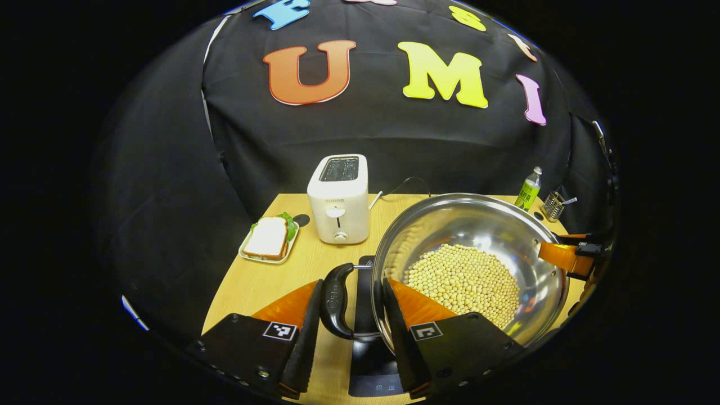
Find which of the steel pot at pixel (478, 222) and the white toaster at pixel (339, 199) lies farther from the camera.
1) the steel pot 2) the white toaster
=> 2
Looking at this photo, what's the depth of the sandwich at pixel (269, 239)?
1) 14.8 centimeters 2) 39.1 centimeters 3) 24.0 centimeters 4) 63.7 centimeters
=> 2
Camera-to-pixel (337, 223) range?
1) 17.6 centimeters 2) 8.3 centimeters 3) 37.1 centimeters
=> 3
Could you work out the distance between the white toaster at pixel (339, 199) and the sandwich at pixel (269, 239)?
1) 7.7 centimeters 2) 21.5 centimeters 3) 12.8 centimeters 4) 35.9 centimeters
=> 2
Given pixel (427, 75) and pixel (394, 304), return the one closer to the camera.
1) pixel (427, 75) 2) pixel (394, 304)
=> 2
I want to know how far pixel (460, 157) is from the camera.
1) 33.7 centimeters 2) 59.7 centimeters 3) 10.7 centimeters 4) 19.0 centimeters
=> 2
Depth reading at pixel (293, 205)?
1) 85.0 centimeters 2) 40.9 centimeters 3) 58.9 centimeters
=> 3
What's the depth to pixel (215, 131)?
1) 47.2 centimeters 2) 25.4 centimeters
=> 1
